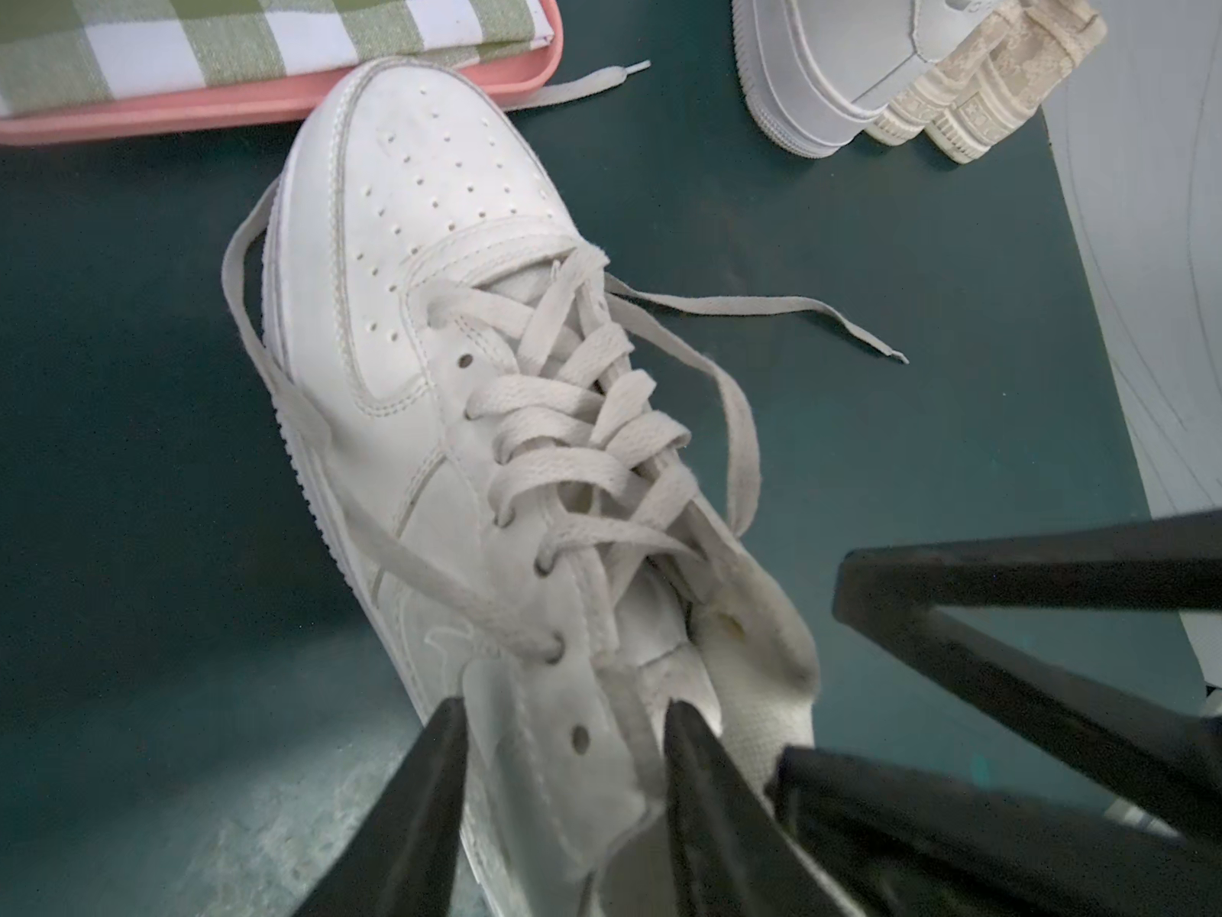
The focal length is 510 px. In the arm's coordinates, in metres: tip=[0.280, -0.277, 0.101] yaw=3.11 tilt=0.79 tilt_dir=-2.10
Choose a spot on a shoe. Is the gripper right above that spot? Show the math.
Shoe: pixel (557, 587)
Where the gripper would land: (572, 738)
Offset right in the image: about -0.005 m
Offset up in the image: about 0.026 m
Image right, in the arm's axes = (cos(yaw), sin(yaw)) = (cos(3.11), sin(3.11)) = (-1.000, 0.032)
Image up, in the arm's axes = (-sin(yaw), cos(yaw)) = (-0.032, -1.000)
Move = offset right * image right + offset up * image up = -0.005 * (-1.000, 0.032) + 0.026 * (-0.032, -1.000) = (0.004, -0.026) m
New position = tip + move = (0.280, -0.277) + (0.004, -0.026) = (0.284, -0.303) m
Distance to move = sqrt(0.004^2 + (-0.026)^2) = 0.026 m
Lined up (within 0.02 m)? 0.026 >= 0.02, so no
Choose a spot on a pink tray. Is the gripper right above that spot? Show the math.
Pink tray: pixel (277, 100)
Where the gripper would land: (572, 738)
Offset right in the image: about -0.068 m
Offset up in the image: about 0.165 m
Image right, in the arm's axes = (cos(yaw), sin(yaw)) = (cos(3.11), sin(3.11)) = (-1.000, 0.032)
Image up, in the arm's axes = (-sin(yaw), cos(yaw)) = (-0.032, -1.000)
Move = offset right * image right + offset up * image up = -0.068 * (-1.000, 0.032) + 0.165 * (-0.032, -1.000) = (0.063, -0.167) m
New position = tip + move = (0.280, -0.277) + (0.063, -0.167) = (0.343, -0.444) m
Distance to move = sqrt(0.063^2 + (-0.167)^2) = 0.178 m
Lined up (within 0.02 m)? 0.178 >= 0.02, so no
